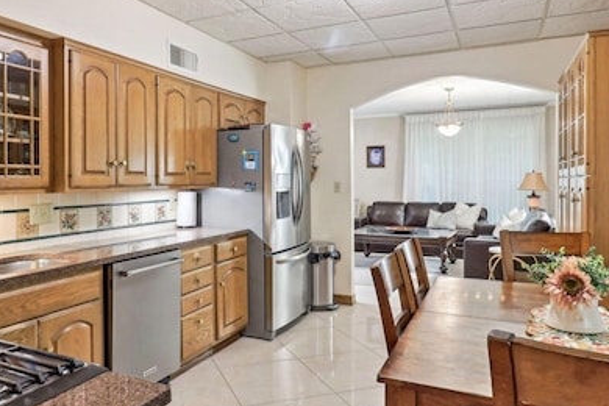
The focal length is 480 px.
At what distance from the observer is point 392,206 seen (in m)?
8.53

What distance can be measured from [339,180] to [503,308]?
2.95m

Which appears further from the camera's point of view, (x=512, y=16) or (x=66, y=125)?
(x=512, y=16)

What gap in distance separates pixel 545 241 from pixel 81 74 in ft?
8.85

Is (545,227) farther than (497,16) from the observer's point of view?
Yes

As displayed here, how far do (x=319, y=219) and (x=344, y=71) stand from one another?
154 cm

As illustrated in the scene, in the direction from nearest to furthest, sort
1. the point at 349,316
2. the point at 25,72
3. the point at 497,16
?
1. the point at 25,72
2. the point at 497,16
3. the point at 349,316

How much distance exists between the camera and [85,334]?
2.32 m

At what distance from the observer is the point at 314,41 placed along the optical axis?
403cm

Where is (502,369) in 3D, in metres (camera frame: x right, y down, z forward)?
(0.36, 0.30, 0.93)

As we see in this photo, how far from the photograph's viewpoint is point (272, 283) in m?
3.85

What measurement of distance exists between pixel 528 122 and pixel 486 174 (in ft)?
3.52

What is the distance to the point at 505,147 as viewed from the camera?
8501 millimetres

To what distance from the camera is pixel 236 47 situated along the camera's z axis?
13.7 ft

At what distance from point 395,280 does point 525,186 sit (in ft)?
17.7

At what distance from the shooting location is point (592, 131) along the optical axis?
107 inches

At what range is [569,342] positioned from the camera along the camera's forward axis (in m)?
1.59

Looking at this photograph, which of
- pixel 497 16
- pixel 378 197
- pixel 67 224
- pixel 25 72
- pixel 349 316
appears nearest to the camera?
pixel 25 72

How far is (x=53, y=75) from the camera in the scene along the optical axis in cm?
248

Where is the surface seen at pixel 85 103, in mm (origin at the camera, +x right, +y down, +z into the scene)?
(-1258, -569, 2595)

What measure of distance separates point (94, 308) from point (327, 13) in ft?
8.06

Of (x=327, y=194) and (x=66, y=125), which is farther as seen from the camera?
(x=327, y=194)

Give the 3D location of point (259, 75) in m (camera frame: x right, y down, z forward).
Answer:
(-0.45, -1.27, 4.63)
